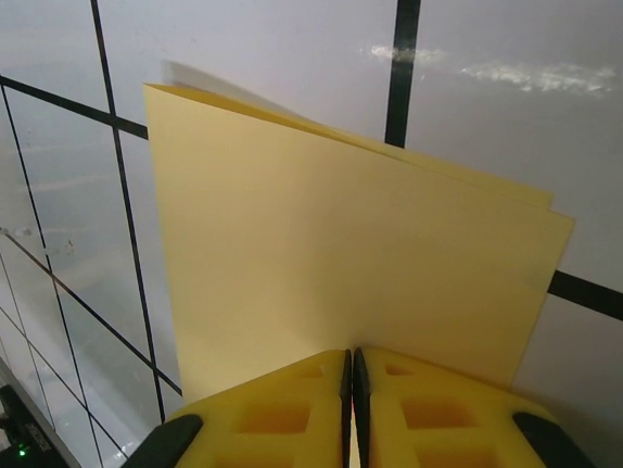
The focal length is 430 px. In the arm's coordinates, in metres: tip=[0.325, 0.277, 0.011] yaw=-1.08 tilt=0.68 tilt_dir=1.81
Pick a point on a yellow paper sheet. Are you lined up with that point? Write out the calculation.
Yellow paper sheet: at (309, 244)
Where the gripper would land if lowered vertically: (358, 368)
Offset right in the image: about -0.010 m
Offset up in the image: about 0.027 m
Image right, in the arm's axes = (cos(yaw), sin(yaw)) = (cos(-1.08), sin(-1.08)) = (0.471, -0.882)
Image up, in the arm's axes = (-sin(yaw), cos(yaw)) = (0.882, 0.471)
Move = offset right * image right + offset up * image up = -0.010 * (0.471, -0.882) + 0.027 * (0.882, 0.471) = (0.019, 0.022) m
New position = tip + move = (0.325, 0.277) + (0.019, 0.022) = (0.344, 0.299) m
Length of the move = sqrt(0.019^2 + 0.022^2) = 0.029 m
Lined up (within 0.02 m)? 0.029 >= 0.02, so no
